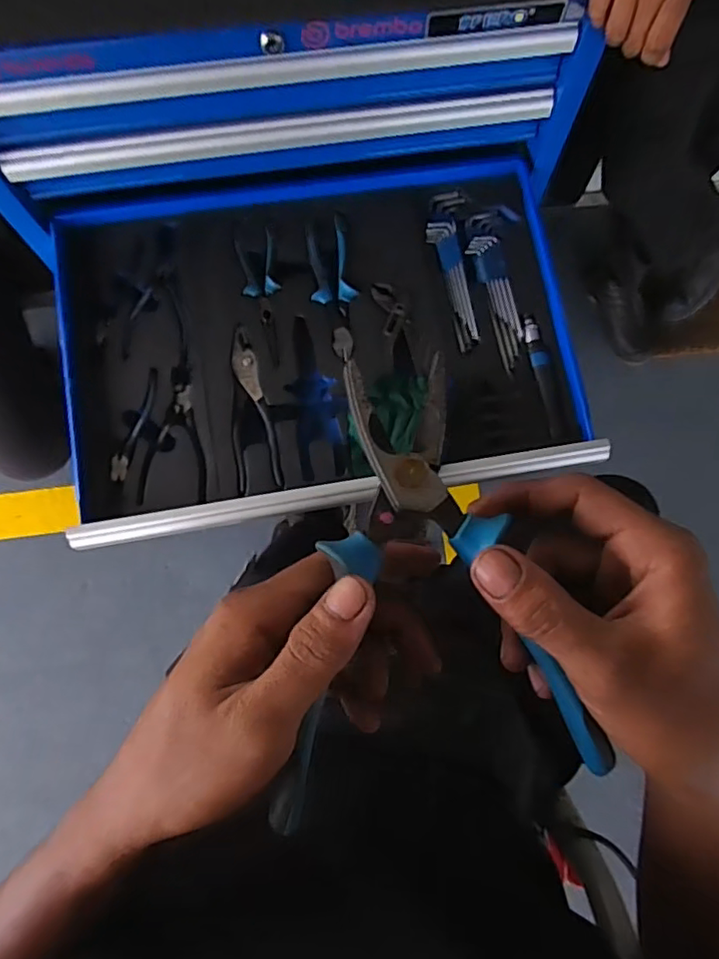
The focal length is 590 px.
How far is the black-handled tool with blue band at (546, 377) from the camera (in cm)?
72.2
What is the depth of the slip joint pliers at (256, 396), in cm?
69.9
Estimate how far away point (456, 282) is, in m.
0.745
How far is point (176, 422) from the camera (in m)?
0.683
